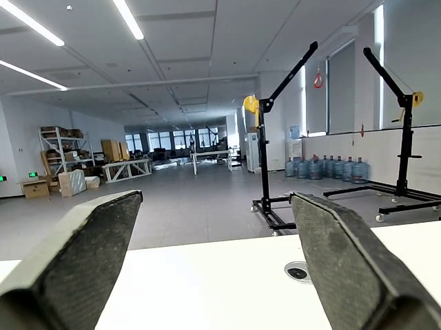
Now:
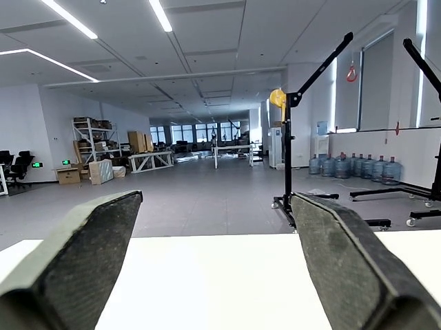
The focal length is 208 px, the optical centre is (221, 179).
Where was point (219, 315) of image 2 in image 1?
out of view
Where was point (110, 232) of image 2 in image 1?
on the gripper
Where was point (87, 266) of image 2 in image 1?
on the gripper
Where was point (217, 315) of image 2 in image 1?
out of view
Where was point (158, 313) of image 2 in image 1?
out of view
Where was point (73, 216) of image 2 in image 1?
on the gripper
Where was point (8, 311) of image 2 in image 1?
on the gripper
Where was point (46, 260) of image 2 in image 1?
on the gripper
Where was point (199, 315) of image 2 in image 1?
out of view
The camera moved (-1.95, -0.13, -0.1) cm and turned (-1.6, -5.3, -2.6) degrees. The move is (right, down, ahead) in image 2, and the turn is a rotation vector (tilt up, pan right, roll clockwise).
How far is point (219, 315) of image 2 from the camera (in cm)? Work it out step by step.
Same point in image 1: out of view, so can't triangulate
Depth ≈ 25.5 cm
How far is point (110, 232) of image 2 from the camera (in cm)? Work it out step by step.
Same point in image 1: it moves with the camera, so can't triangulate
Depth ≈ 7.2 cm
